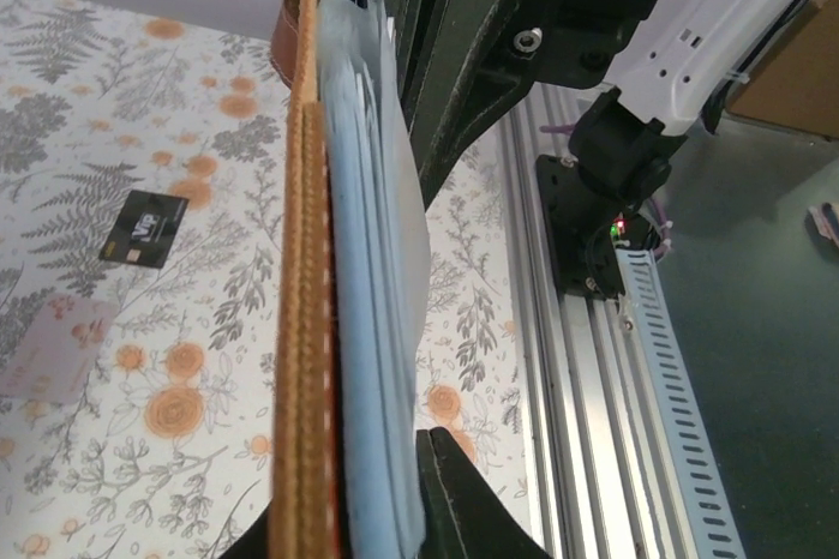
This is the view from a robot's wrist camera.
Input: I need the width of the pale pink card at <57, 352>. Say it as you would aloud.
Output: Six centimetres.
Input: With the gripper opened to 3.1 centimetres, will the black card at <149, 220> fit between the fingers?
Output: No.
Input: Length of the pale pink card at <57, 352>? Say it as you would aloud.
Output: Eight centimetres.
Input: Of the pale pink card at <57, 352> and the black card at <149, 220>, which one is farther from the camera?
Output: The black card.
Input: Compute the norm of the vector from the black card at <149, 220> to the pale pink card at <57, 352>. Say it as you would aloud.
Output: Fourteen centimetres.
